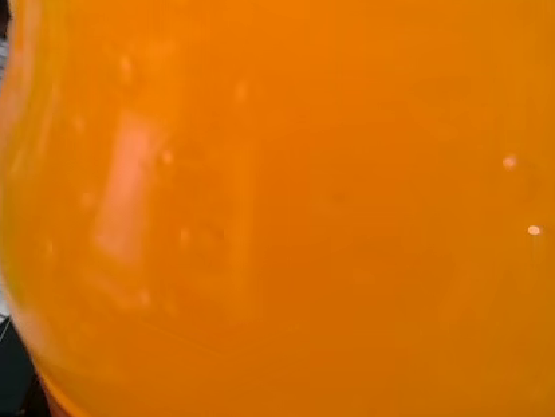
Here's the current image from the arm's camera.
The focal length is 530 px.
Prompt: Say the depth of the bottle @ (331, 161). (Unit: mm) A rough figure will do. Tell me briefly.
Response: Maybe 47 millimeters.

Prompt: I'd like the distance from the camera to the point at (205, 107). (Unit: mm) A rough figure will do. Tell me briefly.
Response: About 48 millimeters.

Prompt: How far apart are the point at (205, 107) and the bottle @ (331, 161) in real space, point to point in mm? A rough figure will do. Tell me briefly.
Response: About 12 millimeters.

Prompt: How far from the camera would you say the point at (0, 362) is in mm? A rough figure will do. Tell me briefly.
Response: Its depth is about 65 millimeters.

Prompt: Where along the depth axis is the point at (363, 140), counting from the camera in mm? A rough figure will do. Tell me briefly.
Response: About 47 millimeters.

Prompt: Find the depth of the point at (137, 102). (Unit: mm) A rough figure will do. Tell me briefly.
Response: 49 millimeters.

